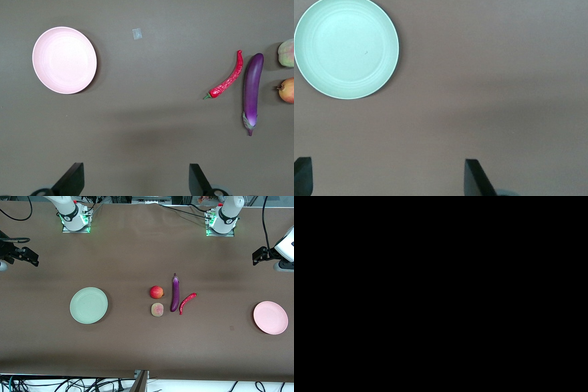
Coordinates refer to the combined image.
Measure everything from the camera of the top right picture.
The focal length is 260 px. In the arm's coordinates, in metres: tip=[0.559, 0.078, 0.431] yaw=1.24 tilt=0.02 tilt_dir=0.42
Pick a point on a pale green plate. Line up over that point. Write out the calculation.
Pale green plate: pixel (347, 47)
Spot straight below the gripper: (398, 71)
Gap right in the picture ≈ -0.115 m
Gap up in the picture ≈ 0.058 m
Picture right, in the arm's axes = (cos(yaw), sin(yaw)) = (cos(1.24), sin(1.24)) = (0.325, 0.946)
Picture up, in the arm's axes = (-sin(yaw), cos(yaw)) = (-0.946, 0.325)
Move = gap right * picture right + gap up * picture up = -0.115 * (0.325, 0.946) + 0.058 * (-0.946, 0.325) = (-0.092, -0.090) m
Target = tip + move = (0.559, 0.078) + (-0.092, -0.090) = (0.467, -0.012) m
Length of the move = sqrt((-0.092)^2 + (-0.090)^2) = 0.129 m
Lined up before moving (within 0.02 m)? 0.129 >= 0.02, so no
